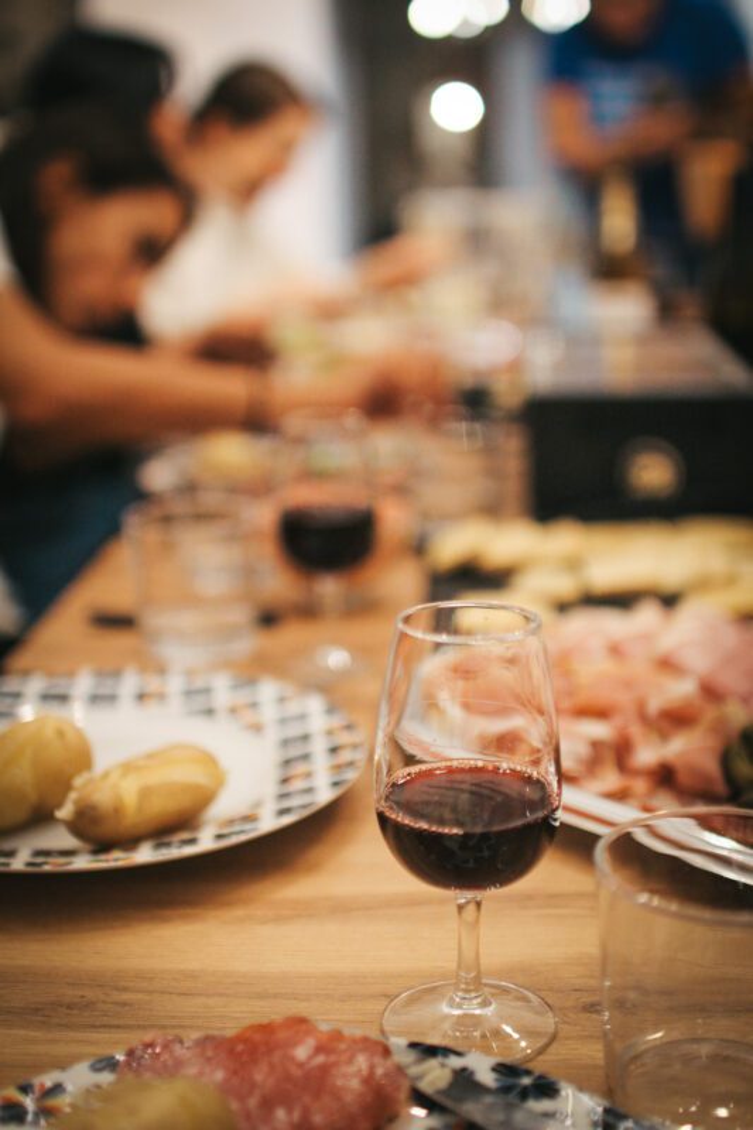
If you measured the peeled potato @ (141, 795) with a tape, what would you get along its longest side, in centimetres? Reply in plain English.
From one end to the other, the peeled potato @ (141, 795) is roughly 6.7 cm.
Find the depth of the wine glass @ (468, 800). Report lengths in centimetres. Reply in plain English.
In camera coordinates, the wine glass @ (468, 800) has a depth of 65.8 cm.
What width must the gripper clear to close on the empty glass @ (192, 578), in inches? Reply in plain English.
The true width of the empty glass @ (192, 578) is 2.7 in.
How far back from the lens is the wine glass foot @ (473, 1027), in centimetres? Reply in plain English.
The depth of the wine glass foot @ (473, 1027) is 66.9 cm.
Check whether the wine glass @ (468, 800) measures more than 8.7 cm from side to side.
no
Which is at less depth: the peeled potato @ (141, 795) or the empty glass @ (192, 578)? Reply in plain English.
For the peeled potato @ (141, 795) versus the empty glass @ (192, 578), closer to the camera is the peeled potato.
